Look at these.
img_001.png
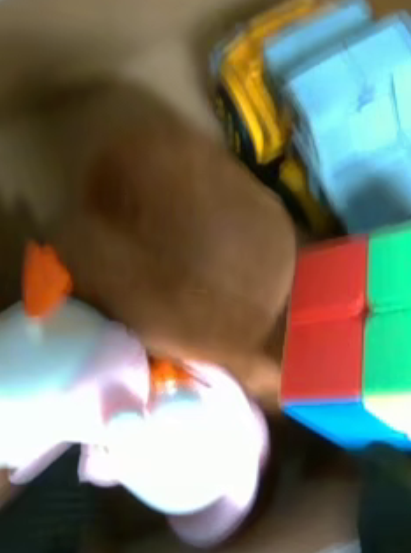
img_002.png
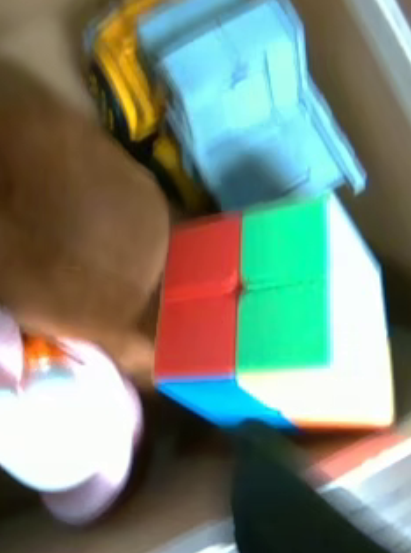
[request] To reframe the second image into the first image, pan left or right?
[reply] left
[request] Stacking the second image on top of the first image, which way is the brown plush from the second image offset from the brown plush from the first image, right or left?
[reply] left
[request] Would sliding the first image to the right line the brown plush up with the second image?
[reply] no
